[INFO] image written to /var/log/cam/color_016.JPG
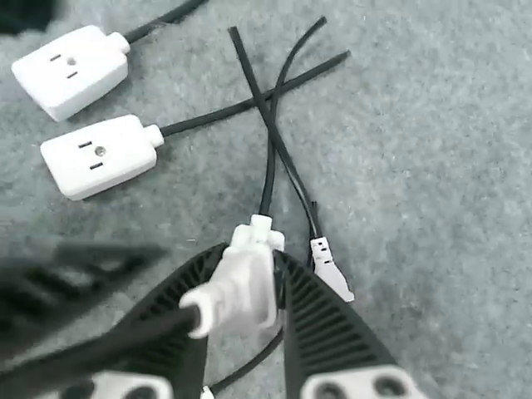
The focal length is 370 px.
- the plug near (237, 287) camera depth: 94 millimetres
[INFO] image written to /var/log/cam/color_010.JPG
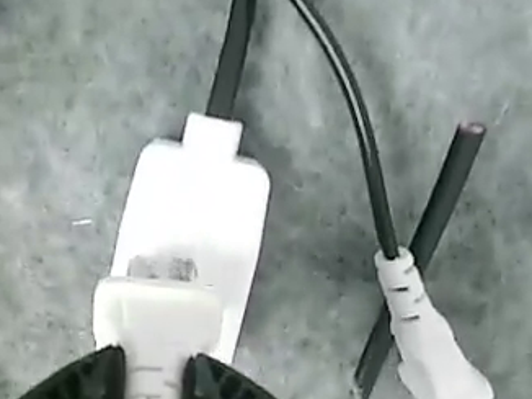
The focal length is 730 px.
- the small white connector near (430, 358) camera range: 164 millimetres
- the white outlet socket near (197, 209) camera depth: 155 millimetres
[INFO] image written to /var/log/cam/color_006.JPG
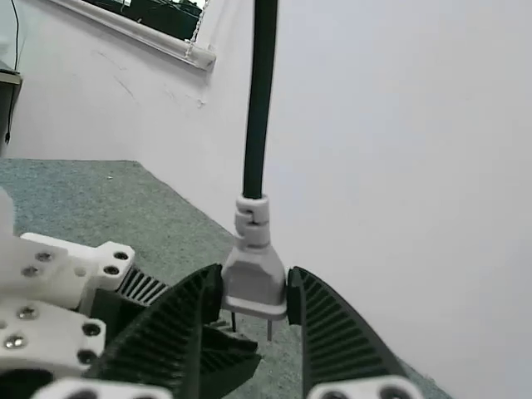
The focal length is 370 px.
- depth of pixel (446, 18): 465 millimetres
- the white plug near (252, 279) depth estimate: 107 millimetres
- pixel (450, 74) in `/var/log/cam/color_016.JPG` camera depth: 265 millimetres
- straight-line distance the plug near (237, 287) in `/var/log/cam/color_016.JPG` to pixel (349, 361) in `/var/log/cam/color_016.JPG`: 31 millimetres
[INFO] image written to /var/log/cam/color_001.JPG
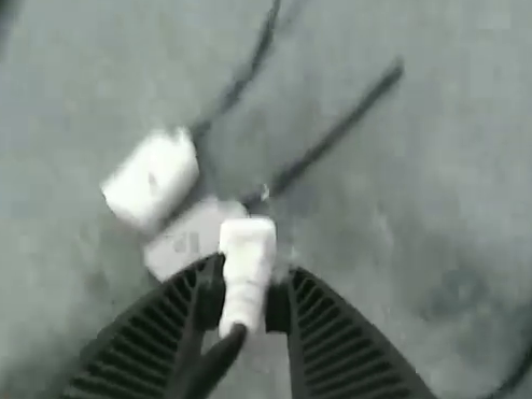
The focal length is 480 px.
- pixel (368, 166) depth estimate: 271 millimetres
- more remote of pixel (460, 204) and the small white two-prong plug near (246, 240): Pixel (460, 204)
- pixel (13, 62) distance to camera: 325 millimetres
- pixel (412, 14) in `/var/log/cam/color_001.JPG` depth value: 300 millimetres
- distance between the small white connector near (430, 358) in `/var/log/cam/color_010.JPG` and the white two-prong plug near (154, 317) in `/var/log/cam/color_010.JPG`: 65 millimetres
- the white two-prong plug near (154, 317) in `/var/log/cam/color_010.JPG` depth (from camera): 136 millimetres
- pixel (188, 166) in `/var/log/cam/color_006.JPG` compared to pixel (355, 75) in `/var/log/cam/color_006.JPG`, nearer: Pixel (355, 75) in `/var/log/cam/color_006.JPG`
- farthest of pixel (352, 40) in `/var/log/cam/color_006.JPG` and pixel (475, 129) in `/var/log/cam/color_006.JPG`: Pixel (352, 40) in `/var/log/cam/color_006.JPG`
